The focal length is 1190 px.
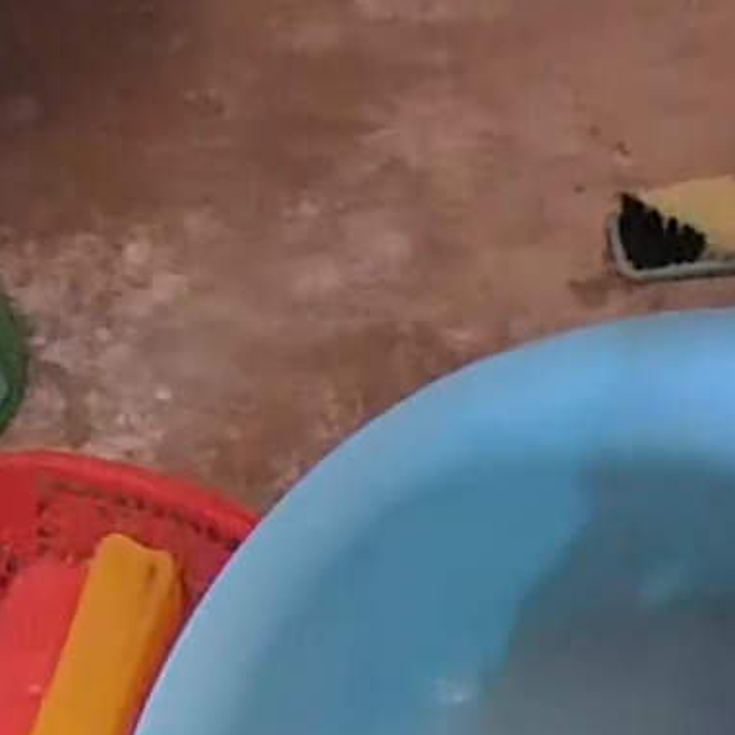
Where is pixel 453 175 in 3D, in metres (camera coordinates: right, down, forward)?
(0.042, -0.094, 0.586)

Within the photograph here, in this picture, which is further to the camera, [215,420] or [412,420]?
[215,420]

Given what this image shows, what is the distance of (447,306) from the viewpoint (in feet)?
1.77

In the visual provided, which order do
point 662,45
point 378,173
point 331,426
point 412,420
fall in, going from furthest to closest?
point 662,45 > point 378,173 > point 331,426 > point 412,420

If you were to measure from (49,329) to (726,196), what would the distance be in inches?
12.41

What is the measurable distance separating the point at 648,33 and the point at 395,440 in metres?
0.39

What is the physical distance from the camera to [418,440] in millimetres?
363

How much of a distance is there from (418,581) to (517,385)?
2.85 inches

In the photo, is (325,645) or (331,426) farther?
(331,426)

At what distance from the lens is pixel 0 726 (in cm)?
43.5

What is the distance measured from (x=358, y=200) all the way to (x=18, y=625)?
0.26 metres

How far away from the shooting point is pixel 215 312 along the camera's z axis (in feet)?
1.78

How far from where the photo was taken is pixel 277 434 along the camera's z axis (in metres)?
0.50

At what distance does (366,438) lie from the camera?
14.09 inches

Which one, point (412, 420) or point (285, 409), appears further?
point (285, 409)

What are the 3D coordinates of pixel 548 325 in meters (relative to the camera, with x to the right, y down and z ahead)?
(0.081, -0.019, 0.538)

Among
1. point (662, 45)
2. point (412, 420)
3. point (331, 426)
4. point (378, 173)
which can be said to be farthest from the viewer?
point (662, 45)

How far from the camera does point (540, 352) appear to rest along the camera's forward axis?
374 mm

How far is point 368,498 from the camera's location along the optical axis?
359mm

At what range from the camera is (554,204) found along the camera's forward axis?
1.903 feet

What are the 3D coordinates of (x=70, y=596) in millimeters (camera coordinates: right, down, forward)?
(-116, 89, 458)

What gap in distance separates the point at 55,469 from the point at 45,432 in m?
0.07

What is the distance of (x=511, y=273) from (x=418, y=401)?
8.08 inches
